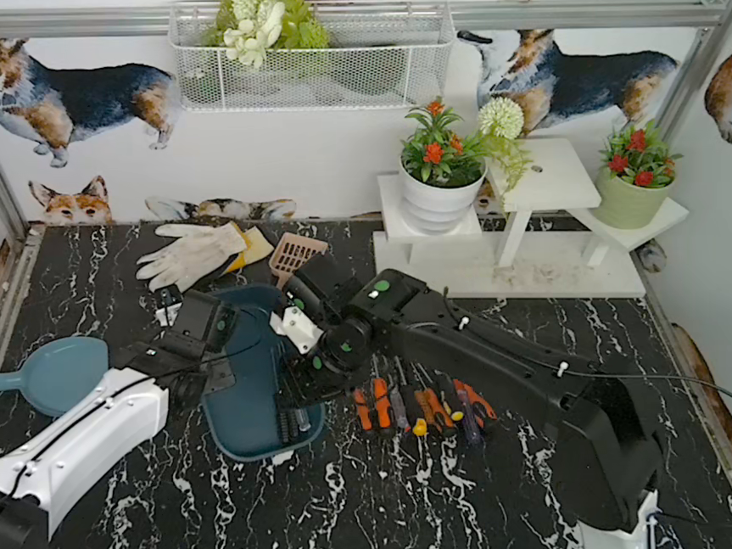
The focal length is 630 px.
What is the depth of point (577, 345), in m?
1.06
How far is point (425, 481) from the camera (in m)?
0.91
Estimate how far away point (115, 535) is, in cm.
86.4
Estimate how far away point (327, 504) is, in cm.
88.9
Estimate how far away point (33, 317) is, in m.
1.11
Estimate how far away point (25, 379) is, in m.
1.01
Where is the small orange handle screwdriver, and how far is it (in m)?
(435, 402), 0.967 m
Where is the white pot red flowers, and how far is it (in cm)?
(442, 170), 88.9 cm
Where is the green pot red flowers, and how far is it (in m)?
(634, 181), 0.938 m
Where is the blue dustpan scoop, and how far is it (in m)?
(47, 376), 1.029 m
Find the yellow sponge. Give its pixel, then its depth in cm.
(257, 244), 119.1 cm
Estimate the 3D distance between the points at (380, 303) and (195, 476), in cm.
45.0
